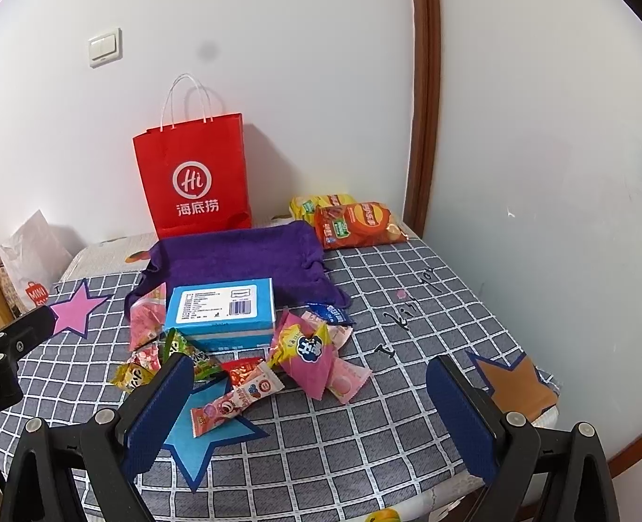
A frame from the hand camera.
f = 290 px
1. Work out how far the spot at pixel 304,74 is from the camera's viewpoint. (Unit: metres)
0.583 metres
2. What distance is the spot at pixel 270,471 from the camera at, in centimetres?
24.2 centimetres
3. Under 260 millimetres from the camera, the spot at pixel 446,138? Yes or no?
no
